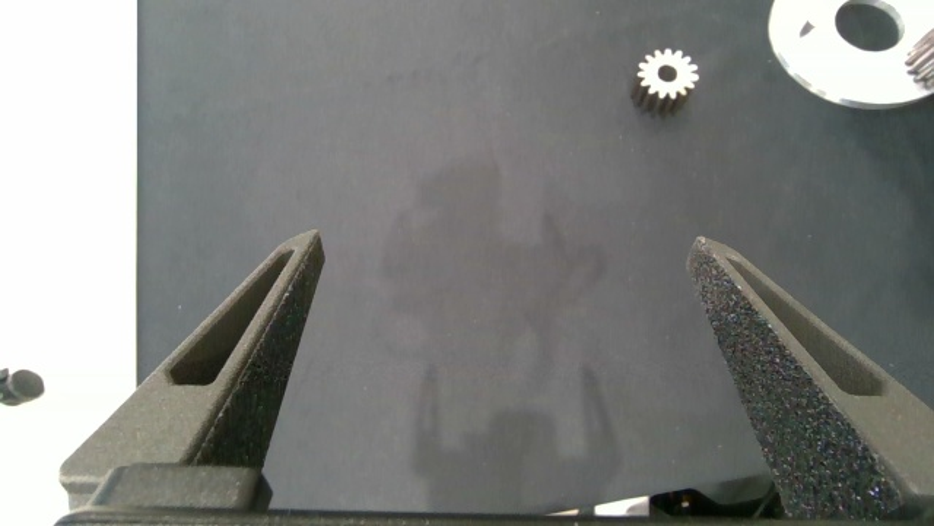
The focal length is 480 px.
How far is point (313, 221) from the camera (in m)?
0.376
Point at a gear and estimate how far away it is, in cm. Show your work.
Location: (666, 78)
Edge pixels: (639, 65), (687, 96)
Size in the image = √((687 − 639)² + (96 − 65)²) = 57 px
True size ≈ 4.2 cm
Depth = focal length × true size ÷ size in the image = 480 × 4.2 ÷ 57 = 35.4 cm
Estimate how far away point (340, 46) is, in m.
0.416
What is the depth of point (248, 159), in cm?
39.5
